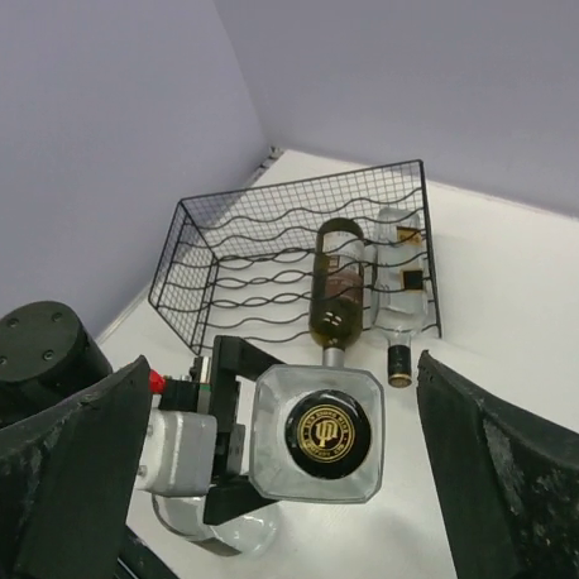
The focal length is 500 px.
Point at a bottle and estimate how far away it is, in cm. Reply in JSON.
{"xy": [338, 283], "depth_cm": 67.1}
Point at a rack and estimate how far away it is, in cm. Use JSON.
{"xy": [233, 271], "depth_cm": 85.7}
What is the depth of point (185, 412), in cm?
25.1
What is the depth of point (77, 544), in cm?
10.0
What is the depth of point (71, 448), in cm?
9.8
